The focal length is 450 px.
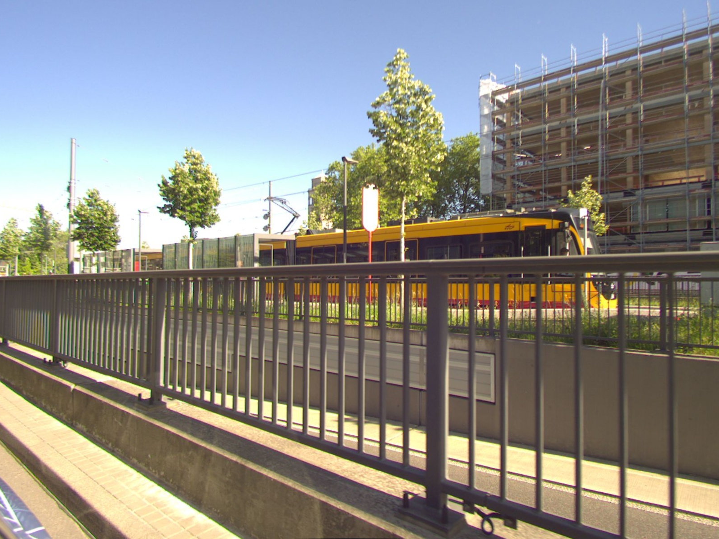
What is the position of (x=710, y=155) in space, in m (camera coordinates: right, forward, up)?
(27.47, 35.47, 8.70)

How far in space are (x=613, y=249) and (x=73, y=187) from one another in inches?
1263

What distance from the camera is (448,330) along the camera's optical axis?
342 inches

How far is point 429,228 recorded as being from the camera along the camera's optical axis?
15831 mm

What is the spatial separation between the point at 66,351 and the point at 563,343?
22.7m

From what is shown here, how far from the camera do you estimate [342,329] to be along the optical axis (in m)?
9.75

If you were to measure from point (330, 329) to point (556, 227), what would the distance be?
754 centimetres

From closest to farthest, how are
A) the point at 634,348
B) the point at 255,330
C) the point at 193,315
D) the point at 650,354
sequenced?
the point at 650,354 < the point at 634,348 < the point at 255,330 < the point at 193,315

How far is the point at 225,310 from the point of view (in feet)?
43.8

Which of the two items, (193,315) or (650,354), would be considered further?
(193,315)

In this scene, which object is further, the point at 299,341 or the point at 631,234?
the point at 631,234

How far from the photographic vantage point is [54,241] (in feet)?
99.5

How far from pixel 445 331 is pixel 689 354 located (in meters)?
3.77

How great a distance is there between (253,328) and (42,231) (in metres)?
26.0

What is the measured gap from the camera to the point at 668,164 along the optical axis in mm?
41349

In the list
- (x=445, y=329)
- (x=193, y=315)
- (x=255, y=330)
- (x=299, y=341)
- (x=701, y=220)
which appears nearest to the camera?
(x=445, y=329)

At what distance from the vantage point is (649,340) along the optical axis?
6.45m

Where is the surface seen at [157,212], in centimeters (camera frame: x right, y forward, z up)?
(-773, 1706, 213)

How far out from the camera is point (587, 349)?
655cm

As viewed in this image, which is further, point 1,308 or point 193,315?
point 193,315

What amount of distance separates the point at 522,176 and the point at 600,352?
4317cm

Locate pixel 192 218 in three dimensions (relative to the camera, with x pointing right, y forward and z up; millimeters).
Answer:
(-6166, 16401, 1804)

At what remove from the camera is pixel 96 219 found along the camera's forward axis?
914 inches
